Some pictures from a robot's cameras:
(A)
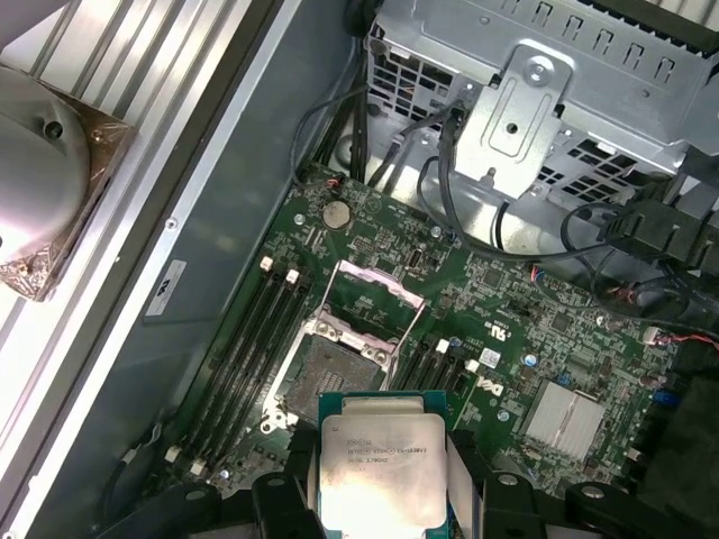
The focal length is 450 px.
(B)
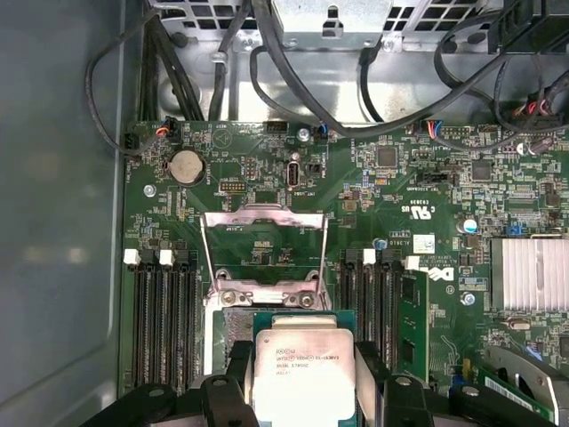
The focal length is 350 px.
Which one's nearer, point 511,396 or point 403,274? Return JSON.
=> {"value": "point 511,396"}
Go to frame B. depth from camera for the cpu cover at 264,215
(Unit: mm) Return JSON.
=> {"value_mm": 211}
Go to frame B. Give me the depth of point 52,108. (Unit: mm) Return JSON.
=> {"value_mm": 150}
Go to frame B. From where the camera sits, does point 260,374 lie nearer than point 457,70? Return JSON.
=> {"value": true}
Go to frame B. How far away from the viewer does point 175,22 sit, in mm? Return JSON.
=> {"value_mm": 221}
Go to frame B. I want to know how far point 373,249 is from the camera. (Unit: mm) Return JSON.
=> {"value_mm": 196}
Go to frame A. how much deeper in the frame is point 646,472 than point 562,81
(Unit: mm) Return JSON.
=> {"value_mm": 49}
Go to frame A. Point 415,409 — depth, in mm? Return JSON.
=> {"value_mm": 166}
